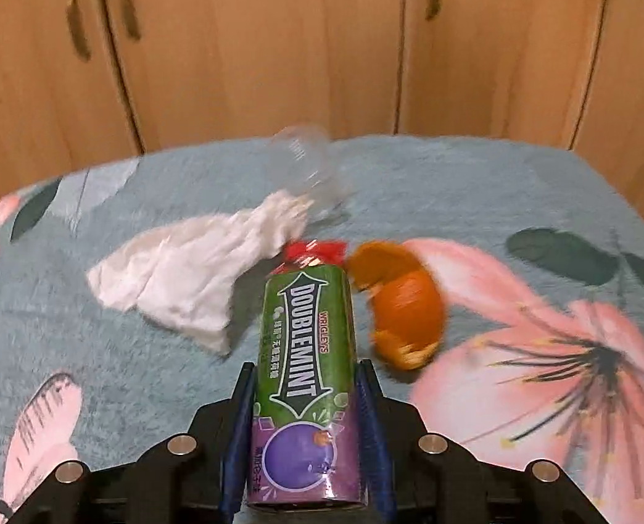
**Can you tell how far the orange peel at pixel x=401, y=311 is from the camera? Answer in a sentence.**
The range from the camera to the orange peel at pixel x=401, y=311 is 16.7 centimeters.

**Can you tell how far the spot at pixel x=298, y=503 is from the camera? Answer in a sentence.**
The range from the camera to the spot at pixel x=298, y=503 is 8.0 centimeters.

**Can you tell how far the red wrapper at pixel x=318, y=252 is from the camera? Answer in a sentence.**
The range from the camera to the red wrapper at pixel x=318, y=252 is 20.0 centimeters.

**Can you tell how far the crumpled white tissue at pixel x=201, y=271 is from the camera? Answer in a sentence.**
The range from the camera to the crumpled white tissue at pixel x=201, y=271 is 18.1 centimeters.

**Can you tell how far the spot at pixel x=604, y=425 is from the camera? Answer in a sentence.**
The range from the camera to the spot at pixel x=604, y=425 is 13.6 centimeters.

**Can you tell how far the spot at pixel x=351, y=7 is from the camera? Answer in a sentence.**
The range from the camera to the spot at pixel x=351, y=7 is 45.2 centimeters.

